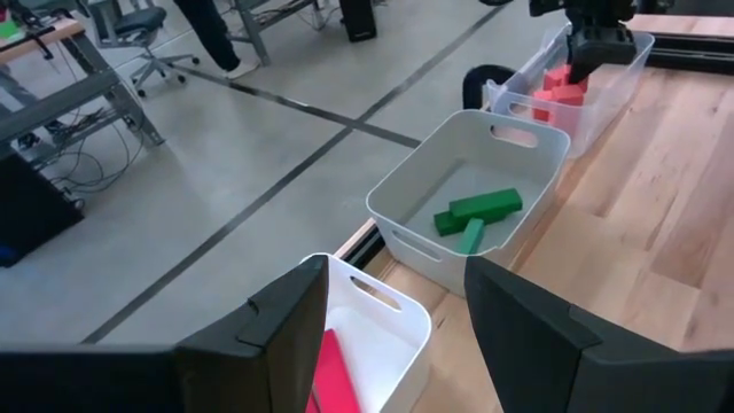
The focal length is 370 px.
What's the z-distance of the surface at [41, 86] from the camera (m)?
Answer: 2.70 m.
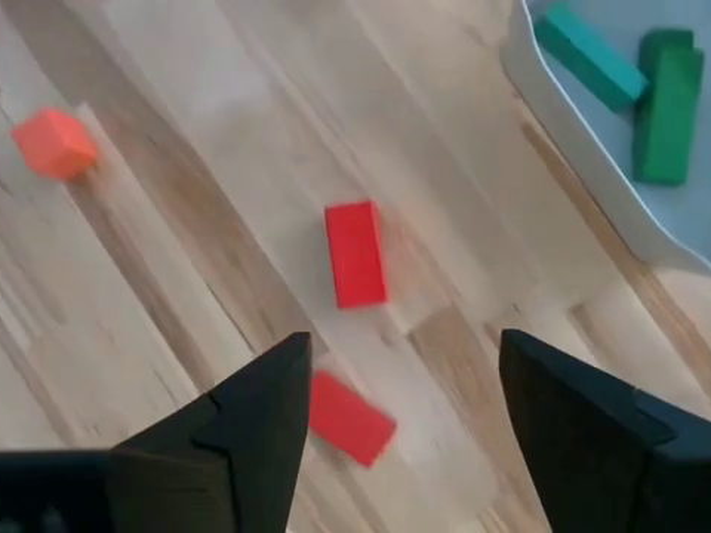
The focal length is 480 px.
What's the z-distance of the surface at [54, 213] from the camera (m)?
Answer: 0.33 m.
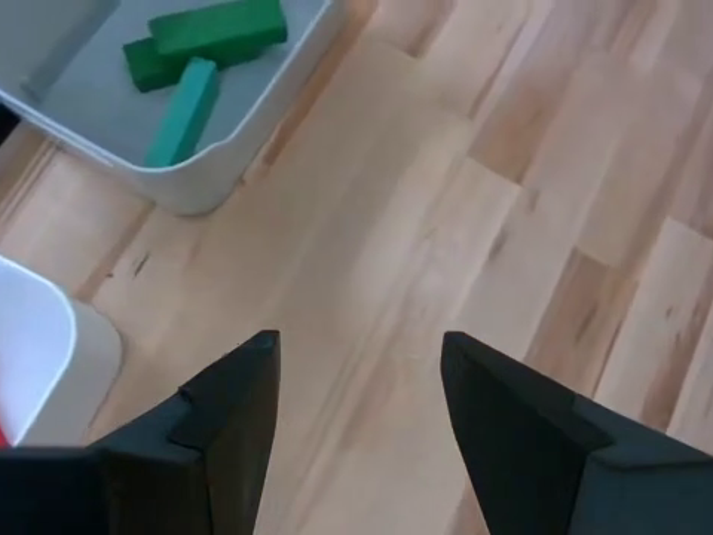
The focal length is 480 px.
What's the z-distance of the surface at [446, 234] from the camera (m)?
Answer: 0.29 m.
